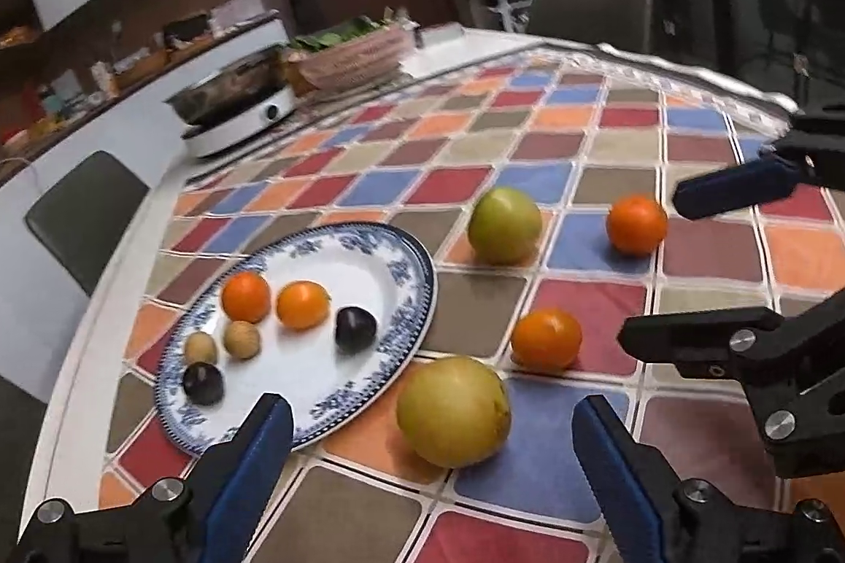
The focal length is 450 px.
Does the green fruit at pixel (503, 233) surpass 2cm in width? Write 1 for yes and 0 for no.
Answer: 1
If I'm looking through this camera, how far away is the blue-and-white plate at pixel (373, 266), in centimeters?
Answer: 32.2
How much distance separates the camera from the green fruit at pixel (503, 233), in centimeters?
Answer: 26.9
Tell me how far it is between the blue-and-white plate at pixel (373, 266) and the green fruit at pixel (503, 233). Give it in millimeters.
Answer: 102
